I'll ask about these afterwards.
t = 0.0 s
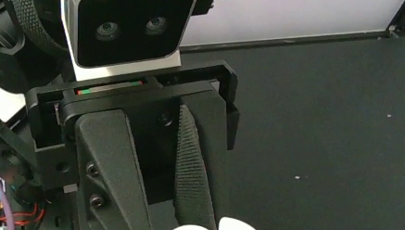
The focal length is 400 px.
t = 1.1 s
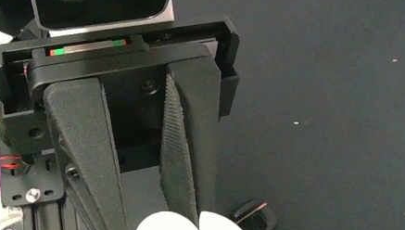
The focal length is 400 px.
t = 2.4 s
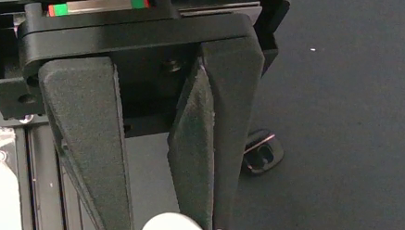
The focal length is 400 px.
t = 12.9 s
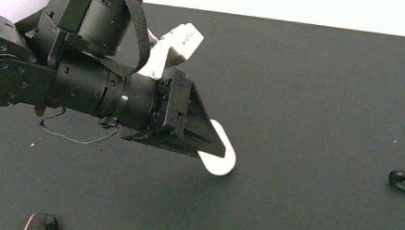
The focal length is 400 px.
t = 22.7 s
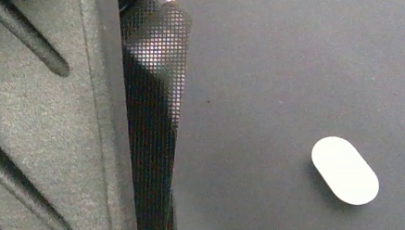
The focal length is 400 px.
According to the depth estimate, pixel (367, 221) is 351mm from the camera.
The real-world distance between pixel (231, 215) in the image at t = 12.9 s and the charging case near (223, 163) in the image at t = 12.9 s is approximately 59mm.
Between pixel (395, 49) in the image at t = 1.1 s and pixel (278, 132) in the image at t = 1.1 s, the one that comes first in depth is pixel (278, 132) in the image at t = 1.1 s.
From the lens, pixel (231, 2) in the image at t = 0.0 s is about 765mm away.
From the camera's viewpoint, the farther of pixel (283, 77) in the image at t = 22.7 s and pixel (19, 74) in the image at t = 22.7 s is pixel (283, 77) in the image at t = 22.7 s.
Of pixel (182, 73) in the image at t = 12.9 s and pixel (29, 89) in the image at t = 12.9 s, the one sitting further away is pixel (182, 73) in the image at t = 12.9 s.
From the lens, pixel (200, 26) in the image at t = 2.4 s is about 122mm away.
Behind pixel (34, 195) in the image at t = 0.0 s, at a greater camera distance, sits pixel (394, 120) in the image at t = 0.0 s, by 255mm.
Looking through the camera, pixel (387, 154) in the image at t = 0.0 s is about 643mm away.
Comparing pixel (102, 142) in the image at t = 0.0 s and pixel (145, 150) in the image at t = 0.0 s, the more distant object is pixel (145, 150) in the image at t = 0.0 s.
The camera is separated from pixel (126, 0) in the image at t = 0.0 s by 128mm.
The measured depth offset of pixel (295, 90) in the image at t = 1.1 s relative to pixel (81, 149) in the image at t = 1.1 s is 466mm.
